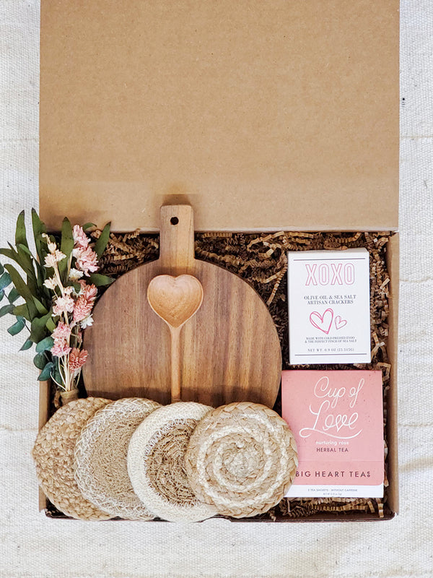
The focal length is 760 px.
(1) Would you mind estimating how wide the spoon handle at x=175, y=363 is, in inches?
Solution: 0.3
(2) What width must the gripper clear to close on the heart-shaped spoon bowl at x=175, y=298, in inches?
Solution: 1.9
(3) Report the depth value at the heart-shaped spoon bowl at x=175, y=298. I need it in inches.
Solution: 26.0
